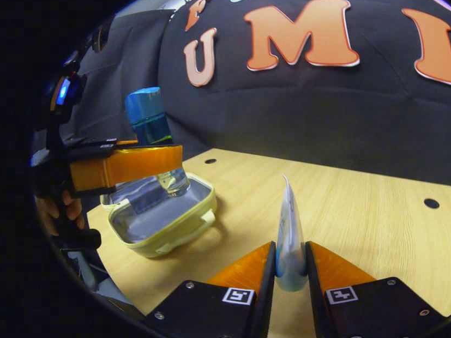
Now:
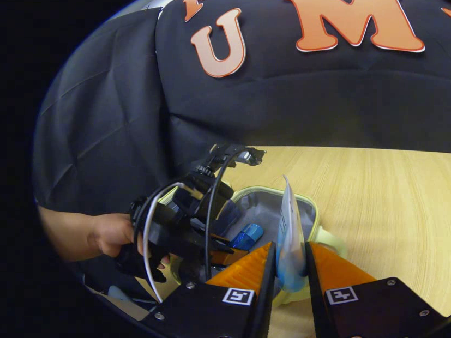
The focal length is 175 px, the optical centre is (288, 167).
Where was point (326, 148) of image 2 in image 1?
[271, 156]
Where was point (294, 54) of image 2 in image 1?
[247, 72]
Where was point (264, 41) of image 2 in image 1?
[228, 60]
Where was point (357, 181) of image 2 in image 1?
[275, 186]
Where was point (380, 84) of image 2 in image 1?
[313, 100]
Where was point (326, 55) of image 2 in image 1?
[269, 73]
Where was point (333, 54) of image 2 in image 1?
[274, 72]
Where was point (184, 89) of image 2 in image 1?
[173, 91]
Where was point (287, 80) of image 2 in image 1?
[240, 95]
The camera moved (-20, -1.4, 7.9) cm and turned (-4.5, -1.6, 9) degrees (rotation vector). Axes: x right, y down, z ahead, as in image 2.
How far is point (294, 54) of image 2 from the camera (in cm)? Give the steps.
Same point in image 1: (247, 72)
Lens distortion: too large to triangulate
Depth by eye ≈ 39.6 cm
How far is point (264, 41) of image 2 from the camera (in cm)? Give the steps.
Same point in image 1: (228, 60)
Lens distortion: too large to triangulate
Depth by eye ≈ 38.8 cm
